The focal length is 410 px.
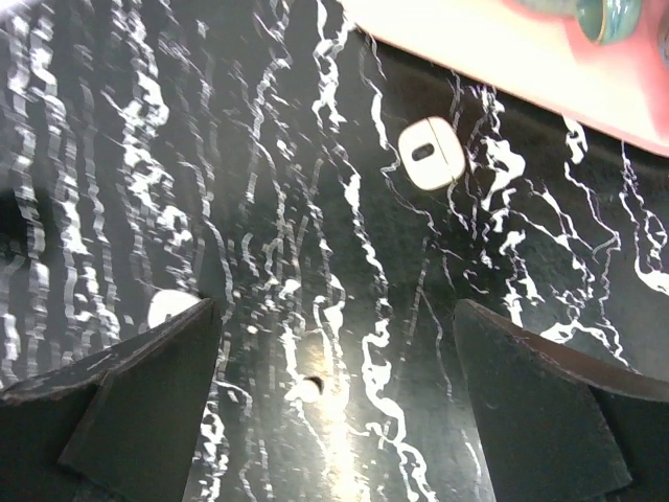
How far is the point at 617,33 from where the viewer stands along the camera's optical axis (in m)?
0.230

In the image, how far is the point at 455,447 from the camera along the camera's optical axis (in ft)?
1.042

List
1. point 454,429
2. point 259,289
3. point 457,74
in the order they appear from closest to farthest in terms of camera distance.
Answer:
point 454,429, point 457,74, point 259,289

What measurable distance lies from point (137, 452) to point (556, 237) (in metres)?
0.308

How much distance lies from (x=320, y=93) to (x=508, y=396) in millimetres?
335

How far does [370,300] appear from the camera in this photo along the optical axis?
346 mm

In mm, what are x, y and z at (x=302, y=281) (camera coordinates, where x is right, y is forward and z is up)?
(-32, 366, -24)

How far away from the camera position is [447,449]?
319mm

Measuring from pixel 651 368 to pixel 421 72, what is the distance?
11.26 inches

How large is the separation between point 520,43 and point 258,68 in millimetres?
234

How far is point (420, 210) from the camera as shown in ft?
1.115

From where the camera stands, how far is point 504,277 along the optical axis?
1.040ft

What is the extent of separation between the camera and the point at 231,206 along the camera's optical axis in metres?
0.393

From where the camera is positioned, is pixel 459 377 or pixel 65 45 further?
pixel 65 45

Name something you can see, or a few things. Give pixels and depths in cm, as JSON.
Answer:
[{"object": "small bud", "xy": [305, 389], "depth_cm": 35.0}]

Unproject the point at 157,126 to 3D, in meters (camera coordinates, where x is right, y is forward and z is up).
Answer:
(-0.190, 0.427, 0.136)

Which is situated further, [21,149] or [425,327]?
[21,149]

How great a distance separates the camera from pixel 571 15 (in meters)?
0.286
